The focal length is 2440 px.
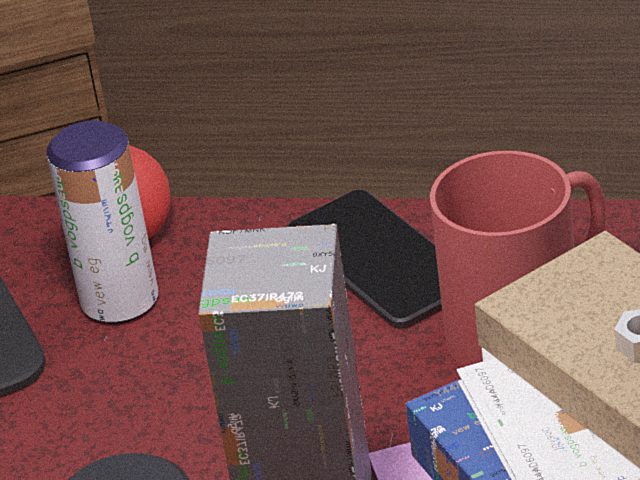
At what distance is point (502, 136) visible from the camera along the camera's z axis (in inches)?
116.76

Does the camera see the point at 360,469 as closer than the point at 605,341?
No

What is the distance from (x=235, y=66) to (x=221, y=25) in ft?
0.341

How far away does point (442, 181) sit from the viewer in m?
1.522

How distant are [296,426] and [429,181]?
1.563 m

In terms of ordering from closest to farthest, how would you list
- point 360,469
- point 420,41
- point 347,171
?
point 360,469, point 347,171, point 420,41

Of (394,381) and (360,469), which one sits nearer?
(360,469)

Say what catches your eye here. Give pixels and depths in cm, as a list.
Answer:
- mug (497, 207): 156.0 cm

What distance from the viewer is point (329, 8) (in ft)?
10.629

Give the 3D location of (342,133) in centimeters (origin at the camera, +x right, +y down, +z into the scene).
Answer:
(2.8, -13.1, 300.9)

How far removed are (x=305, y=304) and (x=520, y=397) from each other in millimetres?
125

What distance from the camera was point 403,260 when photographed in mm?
1632

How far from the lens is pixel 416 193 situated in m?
2.895

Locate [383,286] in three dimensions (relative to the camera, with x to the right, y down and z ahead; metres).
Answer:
(0.042, 0.031, 1.613)

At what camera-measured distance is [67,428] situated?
5.084 ft

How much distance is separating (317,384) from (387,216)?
346 mm

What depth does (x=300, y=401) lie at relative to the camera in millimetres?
1352

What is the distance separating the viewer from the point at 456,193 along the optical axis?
1.540m
